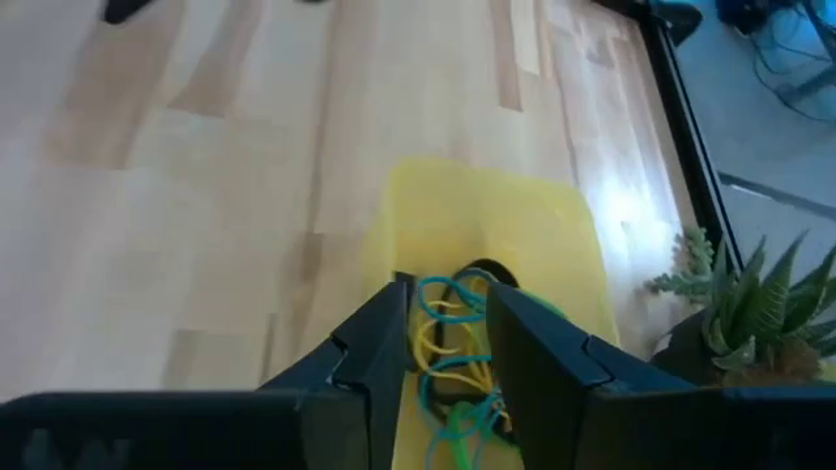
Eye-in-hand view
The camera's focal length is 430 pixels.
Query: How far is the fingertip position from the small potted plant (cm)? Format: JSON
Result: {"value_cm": 18.8}
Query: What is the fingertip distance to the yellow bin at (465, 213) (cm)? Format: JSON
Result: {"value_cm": 16.1}
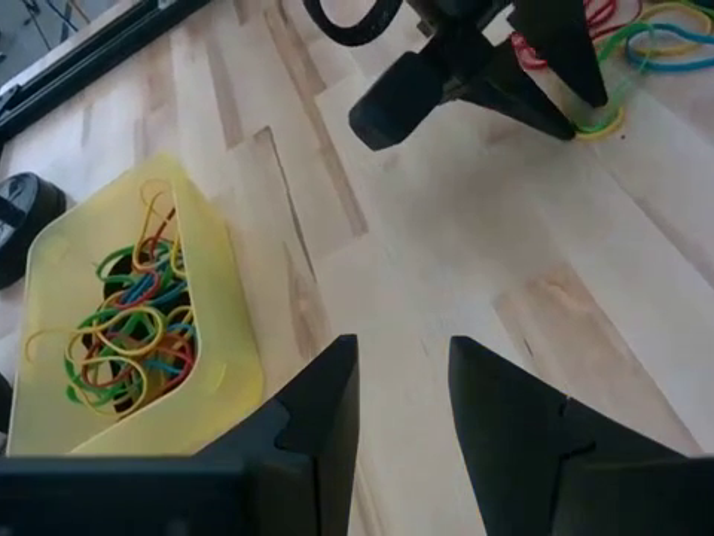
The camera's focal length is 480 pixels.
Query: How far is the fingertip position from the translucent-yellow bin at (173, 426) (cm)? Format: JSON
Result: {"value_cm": 17.3}
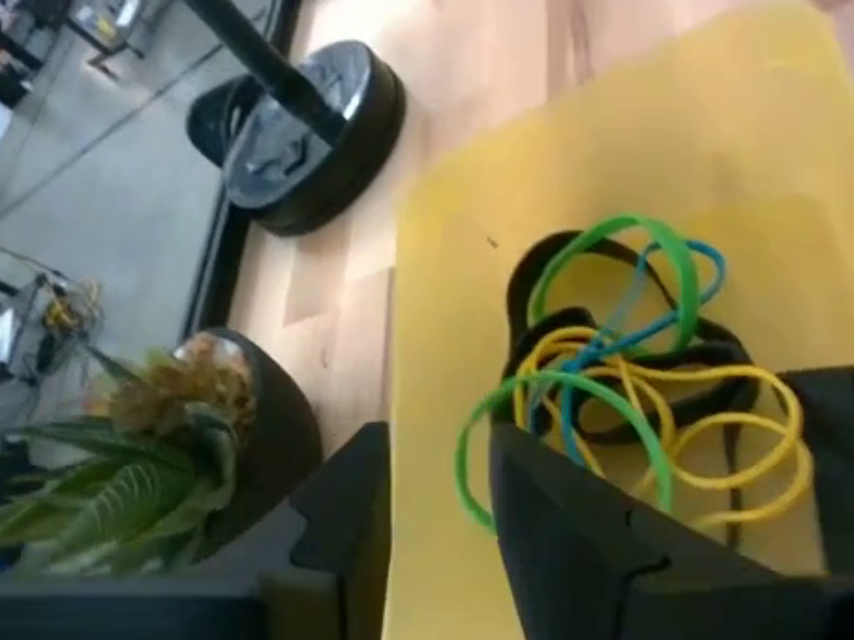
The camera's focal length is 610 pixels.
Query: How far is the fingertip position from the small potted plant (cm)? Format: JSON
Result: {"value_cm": 12.9}
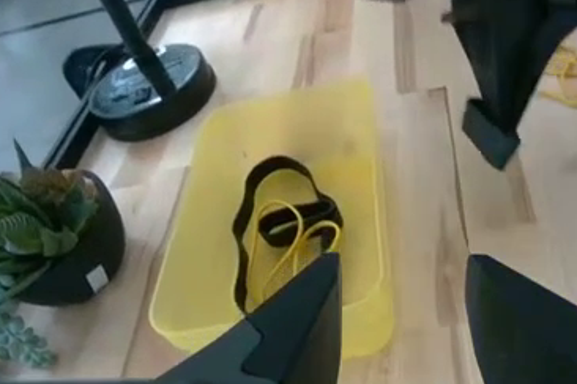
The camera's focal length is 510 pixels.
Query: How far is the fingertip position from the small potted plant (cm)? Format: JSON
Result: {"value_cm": 28.1}
